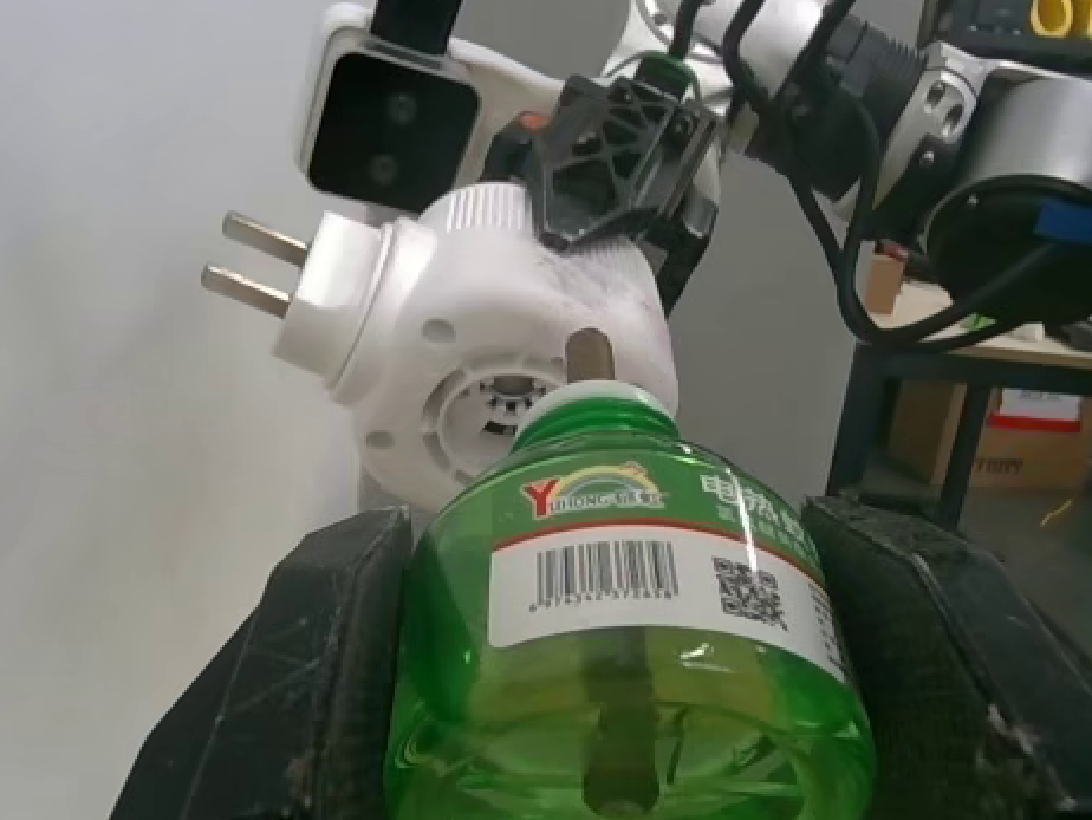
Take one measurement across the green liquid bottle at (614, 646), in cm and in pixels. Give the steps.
True span ≈ 3.6 cm
Endpoints: (404, 625), (844, 671)
Span in the image = √((844 - 404)² + (671 - 625)²) = 442 px
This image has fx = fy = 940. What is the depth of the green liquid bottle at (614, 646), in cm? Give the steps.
Distance from the camera = focal length · true span / span in the image = 940 · 3.6 / 442 = 7.7 cm
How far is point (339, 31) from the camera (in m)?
0.244
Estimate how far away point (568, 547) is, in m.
0.073
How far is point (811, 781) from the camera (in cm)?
7.6
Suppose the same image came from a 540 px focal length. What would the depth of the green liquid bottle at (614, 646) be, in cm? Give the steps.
Distance from the camera = focal length · true span / span in the image = 540 · 3.6 / 442 = 4.4 cm
